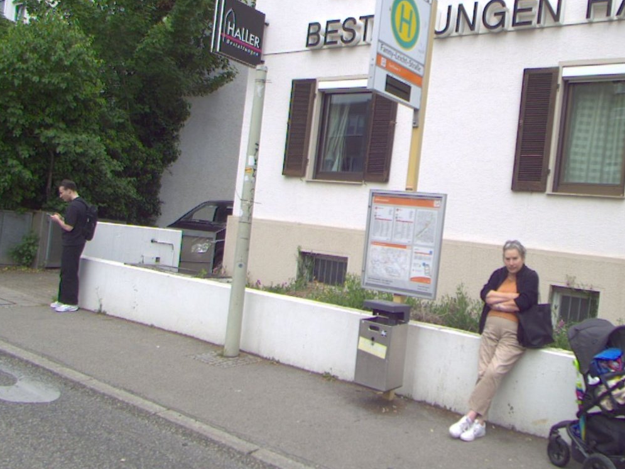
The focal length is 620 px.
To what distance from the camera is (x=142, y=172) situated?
16.8m

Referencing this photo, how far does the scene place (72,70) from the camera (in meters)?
12.5

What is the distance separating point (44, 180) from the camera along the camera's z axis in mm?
13755

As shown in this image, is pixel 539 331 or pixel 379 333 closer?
pixel 539 331

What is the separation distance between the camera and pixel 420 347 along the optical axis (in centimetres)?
556

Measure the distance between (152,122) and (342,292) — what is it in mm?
9447

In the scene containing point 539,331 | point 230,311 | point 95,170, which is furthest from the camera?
point 95,170

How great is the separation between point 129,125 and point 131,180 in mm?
1512

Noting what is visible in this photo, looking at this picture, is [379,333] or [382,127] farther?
[382,127]

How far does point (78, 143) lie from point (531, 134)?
30.9 ft

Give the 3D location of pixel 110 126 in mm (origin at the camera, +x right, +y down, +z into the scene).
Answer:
(-4501, -2359, 14956)

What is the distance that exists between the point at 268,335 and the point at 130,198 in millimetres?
10435

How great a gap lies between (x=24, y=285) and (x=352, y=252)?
220 inches

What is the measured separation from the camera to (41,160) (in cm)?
1345

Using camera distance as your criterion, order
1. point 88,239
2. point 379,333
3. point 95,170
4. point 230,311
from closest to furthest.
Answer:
point 379,333 < point 230,311 < point 88,239 < point 95,170

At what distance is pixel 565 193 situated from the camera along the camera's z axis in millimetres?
7810

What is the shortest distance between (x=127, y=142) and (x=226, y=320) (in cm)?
911

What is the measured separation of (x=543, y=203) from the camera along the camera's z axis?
7.96m

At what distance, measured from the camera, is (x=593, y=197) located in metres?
7.51

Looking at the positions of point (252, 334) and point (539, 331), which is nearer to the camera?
point (539, 331)

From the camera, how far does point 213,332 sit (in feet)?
24.4

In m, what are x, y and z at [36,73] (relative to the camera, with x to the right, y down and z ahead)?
(-4.91, -2.79, 12.08)

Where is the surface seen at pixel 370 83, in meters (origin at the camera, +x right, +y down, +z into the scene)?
(0.47, -1.15, 4.93)
